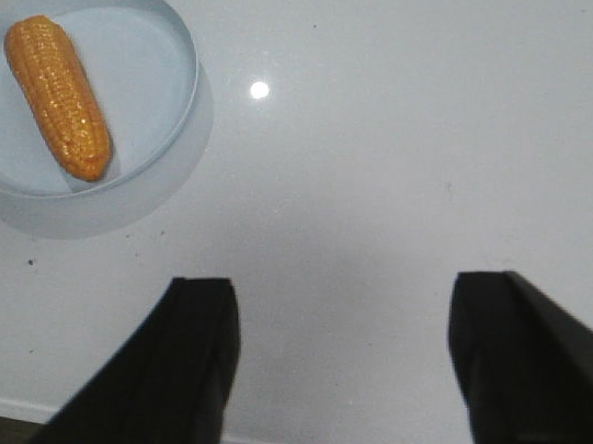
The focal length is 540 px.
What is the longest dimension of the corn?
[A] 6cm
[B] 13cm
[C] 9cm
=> [B]
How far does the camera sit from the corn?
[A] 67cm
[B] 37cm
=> [B]
